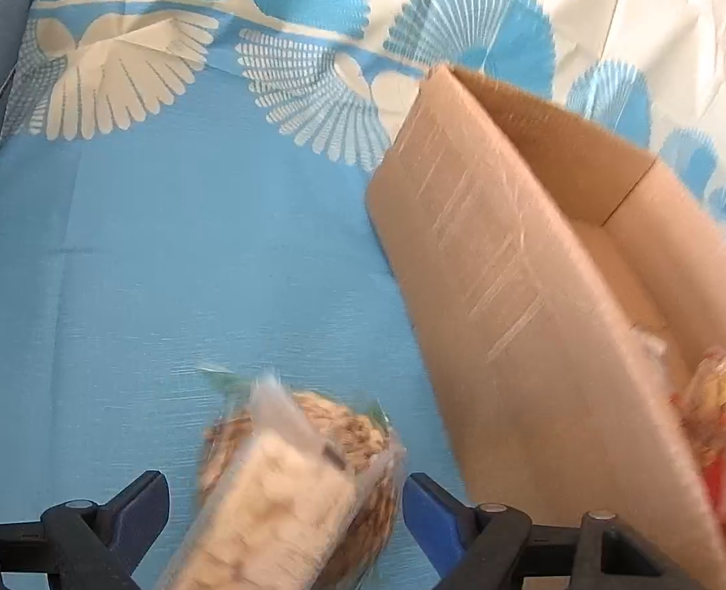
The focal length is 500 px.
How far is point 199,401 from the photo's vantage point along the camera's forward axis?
0.200m

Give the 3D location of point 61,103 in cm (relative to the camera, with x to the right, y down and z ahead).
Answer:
(-20.5, -14.5, 28.9)

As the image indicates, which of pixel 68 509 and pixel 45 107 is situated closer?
pixel 68 509

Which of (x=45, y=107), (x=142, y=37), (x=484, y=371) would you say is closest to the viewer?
(x=484, y=371)

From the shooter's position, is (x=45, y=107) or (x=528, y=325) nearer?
(x=528, y=325)

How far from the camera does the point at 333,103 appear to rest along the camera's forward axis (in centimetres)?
44.5

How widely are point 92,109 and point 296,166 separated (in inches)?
6.19

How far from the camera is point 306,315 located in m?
0.261

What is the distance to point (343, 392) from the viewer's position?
236 millimetres

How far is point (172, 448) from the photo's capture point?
181 millimetres

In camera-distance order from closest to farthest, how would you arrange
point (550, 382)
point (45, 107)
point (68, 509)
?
point (68, 509)
point (550, 382)
point (45, 107)

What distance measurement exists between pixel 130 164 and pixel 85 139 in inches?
1.65

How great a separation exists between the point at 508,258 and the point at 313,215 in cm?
14.4

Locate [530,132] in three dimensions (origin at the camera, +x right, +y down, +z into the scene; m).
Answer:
(0.140, -0.136, 0.382)

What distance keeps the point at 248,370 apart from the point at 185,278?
0.061m

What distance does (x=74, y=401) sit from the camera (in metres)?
0.175

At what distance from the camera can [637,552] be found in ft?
0.247

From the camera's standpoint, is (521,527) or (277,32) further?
(277,32)

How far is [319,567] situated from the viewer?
12.3 centimetres

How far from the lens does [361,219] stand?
348 mm

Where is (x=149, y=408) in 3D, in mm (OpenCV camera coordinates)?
(-87, 46, 188)

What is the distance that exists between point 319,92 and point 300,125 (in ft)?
0.195

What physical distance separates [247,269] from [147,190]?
84 millimetres
